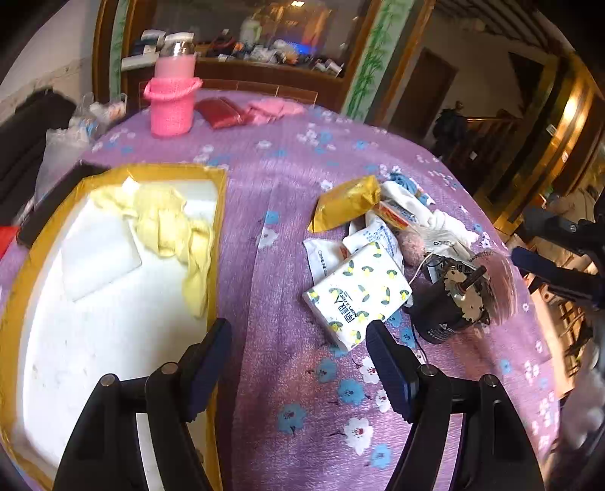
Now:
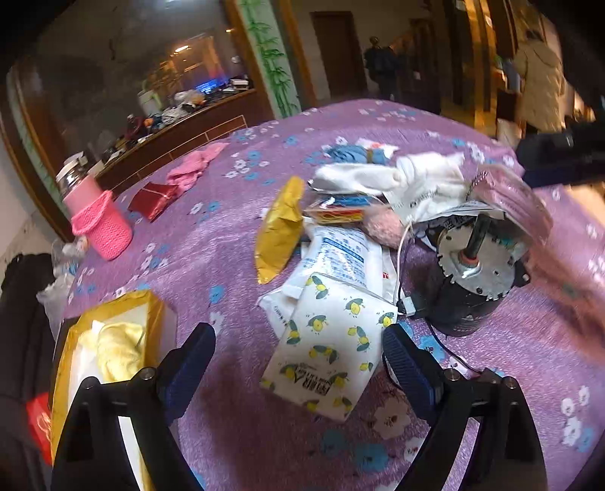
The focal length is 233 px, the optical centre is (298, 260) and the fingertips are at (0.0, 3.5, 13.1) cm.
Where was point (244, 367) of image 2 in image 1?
[279, 281]
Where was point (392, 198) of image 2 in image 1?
[422, 232]
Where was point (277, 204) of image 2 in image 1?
[360, 185]
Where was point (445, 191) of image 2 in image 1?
[458, 249]
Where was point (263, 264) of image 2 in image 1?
[320, 218]
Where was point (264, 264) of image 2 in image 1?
[321, 218]
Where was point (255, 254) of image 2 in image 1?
[320, 207]
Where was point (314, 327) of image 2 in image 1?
[364, 272]
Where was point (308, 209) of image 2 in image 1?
[381, 203]
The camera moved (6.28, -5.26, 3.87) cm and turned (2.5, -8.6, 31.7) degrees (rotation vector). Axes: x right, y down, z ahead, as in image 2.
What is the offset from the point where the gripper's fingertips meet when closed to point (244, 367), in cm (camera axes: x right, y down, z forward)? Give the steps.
Match in image 1: (279, 281)
Lens distortion: small
Corrected for the turn = (279, 281) rotated by (-2.5, 8.6, -31.7) degrees = (329, 288)
Parallax in x = 329 - 244 = 85 px
Pixels from centre = 329 - 298 = 31 px
Depth = (focal length × move right - pixels from centre × move ahead) / parallax = (233 × 6.28 - 31 × 3.87) / 85 = (1463.24 - 119.97) / 85 = 1343.27 / 85 = 15.8 cm
Right of the camera ≈ -4.0 cm
Down from the camera ≈ 8.0 cm
From the fingertips = (right, down, depth) - fingertips = (-4.0, 8.0, 15.8) - (0.0, 3.5, 13.1) = (-4.0, 4.5, 2.7) cm
Between the fingers? no
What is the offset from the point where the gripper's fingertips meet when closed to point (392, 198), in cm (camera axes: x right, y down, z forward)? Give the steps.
Match in image 1: (422, 232)
Lens distortion: too large to triangulate
Depth ≈ 20.7 cm
Right of the camera ≈ 9.1 cm
Down from the camera ≈ -6.0 cm
From the fingertips = (right, down, depth) - fingertips = (9.1, -6.0, 20.7) - (0.0, 3.5, 13.1) = (9.1, -9.5, 7.6) cm
Between the fingers? no
